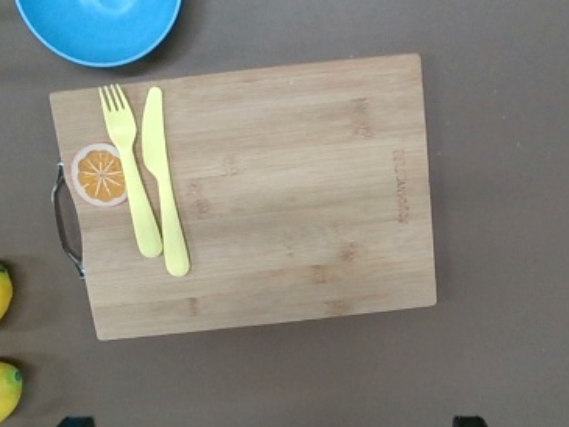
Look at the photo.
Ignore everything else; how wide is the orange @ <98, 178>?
47 mm.
